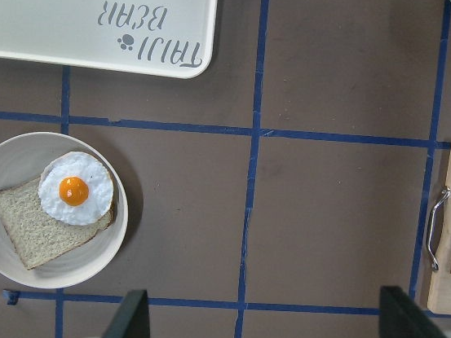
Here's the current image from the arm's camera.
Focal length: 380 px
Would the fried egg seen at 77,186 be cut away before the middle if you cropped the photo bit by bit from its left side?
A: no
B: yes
B

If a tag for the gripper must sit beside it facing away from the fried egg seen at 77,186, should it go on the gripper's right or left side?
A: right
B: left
A

